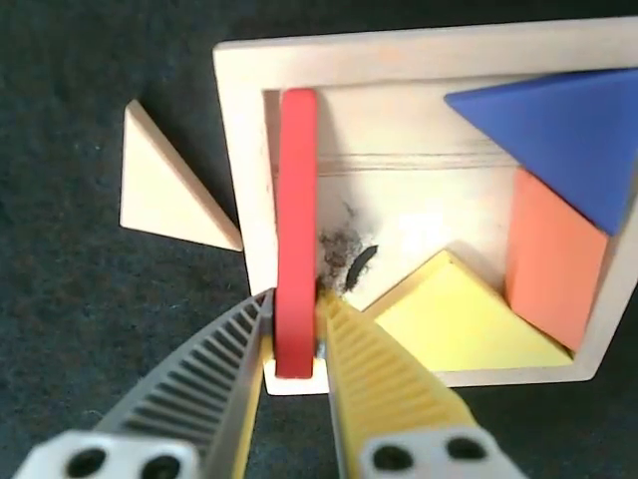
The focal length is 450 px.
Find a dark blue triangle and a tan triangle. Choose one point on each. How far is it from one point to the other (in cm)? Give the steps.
Dark blue triangle: pixel (568, 125), depth: about 11.1 cm
Tan triangle: pixel (166, 202), depth: about 12.1 cm
Gap in the image plane: about 10.2 cm
Depth gap = 12.1 - 11.1 = 1.0 cm
Total distance = sqrt(gap in the image plane^2 + depth gap^2) = sqrt(10.2^2 + 1.0^2) = 10.2 cm
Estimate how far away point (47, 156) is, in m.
0.121
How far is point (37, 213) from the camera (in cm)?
13.0
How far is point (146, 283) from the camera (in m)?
0.143
